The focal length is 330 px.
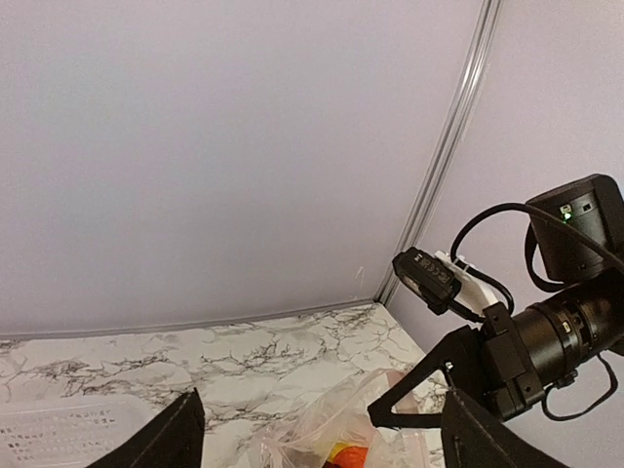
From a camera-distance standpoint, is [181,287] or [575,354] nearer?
[575,354]

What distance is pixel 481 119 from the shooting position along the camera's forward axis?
1.980 feet

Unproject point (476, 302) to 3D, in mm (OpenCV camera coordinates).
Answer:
(109, 43, 207)

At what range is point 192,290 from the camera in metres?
0.575

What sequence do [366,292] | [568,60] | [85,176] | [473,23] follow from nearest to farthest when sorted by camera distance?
[85,176]
[568,60]
[473,23]
[366,292]

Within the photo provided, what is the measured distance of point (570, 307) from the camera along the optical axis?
0.171 meters

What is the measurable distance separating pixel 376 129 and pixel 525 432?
2.207 feet

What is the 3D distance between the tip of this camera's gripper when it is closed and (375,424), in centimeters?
12.9

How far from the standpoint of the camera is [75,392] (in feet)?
1.244

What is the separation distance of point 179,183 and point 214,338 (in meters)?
0.294

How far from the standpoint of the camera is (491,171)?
1.944ft

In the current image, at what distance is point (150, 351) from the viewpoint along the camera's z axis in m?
0.505

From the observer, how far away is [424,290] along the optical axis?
228mm

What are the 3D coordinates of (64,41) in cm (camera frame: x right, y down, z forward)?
(-32.2, -25.3, 27.9)

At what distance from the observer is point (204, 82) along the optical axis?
0.405m

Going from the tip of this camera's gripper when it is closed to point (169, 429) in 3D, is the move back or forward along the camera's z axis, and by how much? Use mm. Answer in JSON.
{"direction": "back", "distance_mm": 24}

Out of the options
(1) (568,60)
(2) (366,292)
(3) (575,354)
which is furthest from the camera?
(2) (366,292)

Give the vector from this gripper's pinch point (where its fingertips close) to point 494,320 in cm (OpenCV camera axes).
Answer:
(10.0, -0.7, 7.4)

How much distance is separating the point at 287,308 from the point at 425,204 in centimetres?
39.3

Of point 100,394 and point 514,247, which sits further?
point 514,247

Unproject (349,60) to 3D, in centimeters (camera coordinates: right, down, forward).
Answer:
(5.2, -29.6, 48.6)

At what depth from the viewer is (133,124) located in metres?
0.386

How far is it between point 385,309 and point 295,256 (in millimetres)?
298

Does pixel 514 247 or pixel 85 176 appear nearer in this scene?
pixel 85 176

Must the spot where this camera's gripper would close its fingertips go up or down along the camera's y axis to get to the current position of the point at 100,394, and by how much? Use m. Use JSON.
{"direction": "down", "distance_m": 0.186}

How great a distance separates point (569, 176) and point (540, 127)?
0.110m

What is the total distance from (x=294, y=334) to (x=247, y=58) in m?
0.512
